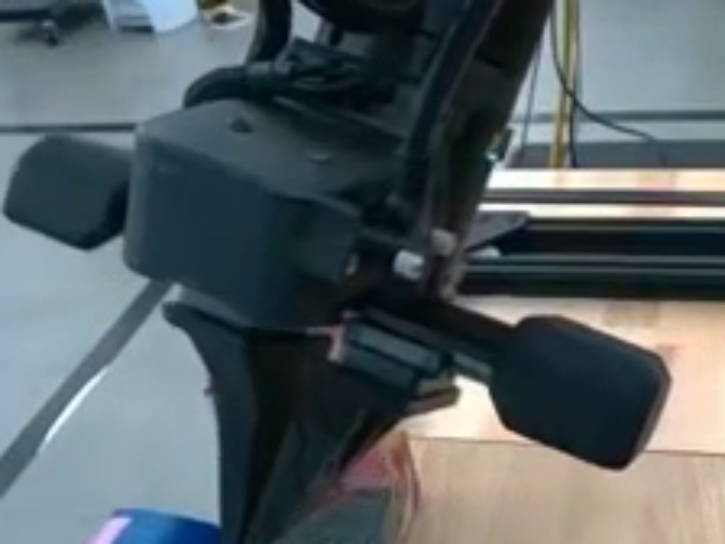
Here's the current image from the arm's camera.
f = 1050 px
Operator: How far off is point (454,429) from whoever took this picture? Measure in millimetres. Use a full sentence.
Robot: In this image, the depth of point (454,429) is roughly 574 mm.
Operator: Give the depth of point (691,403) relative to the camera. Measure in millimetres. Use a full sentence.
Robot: The camera sees point (691,403) at a depth of 562 mm.
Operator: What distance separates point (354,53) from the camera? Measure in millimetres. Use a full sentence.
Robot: The depth at point (354,53) is 268 mm.
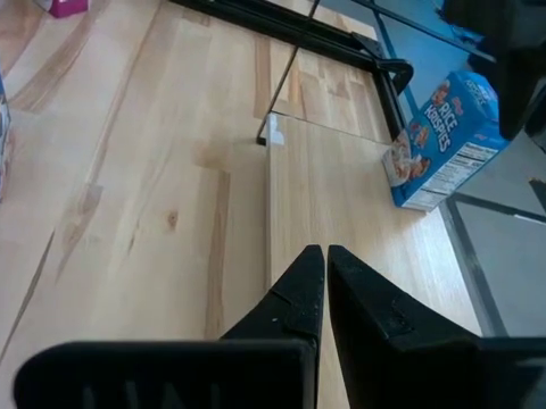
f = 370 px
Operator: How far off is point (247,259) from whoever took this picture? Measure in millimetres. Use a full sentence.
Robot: In this image, the depth of point (247,259) is roughly 328 mm.
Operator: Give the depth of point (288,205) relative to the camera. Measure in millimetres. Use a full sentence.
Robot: The camera sees point (288,205) at a depth of 322 mm.
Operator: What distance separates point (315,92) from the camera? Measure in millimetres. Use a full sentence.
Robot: The depth at point (315,92) is 529 mm.
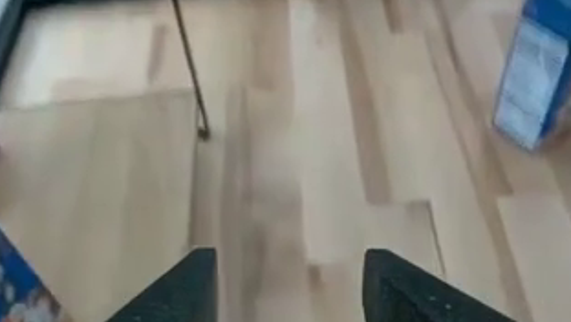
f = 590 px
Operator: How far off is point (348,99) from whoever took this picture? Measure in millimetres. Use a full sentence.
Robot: In this image, the depth of point (348,99) is roughly 488 mm.
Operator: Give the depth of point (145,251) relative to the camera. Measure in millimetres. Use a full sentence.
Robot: The camera sees point (145,251) at a depth of 354 mm.
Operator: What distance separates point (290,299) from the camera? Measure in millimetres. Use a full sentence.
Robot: The depth at point (290,299) is 378 mm.
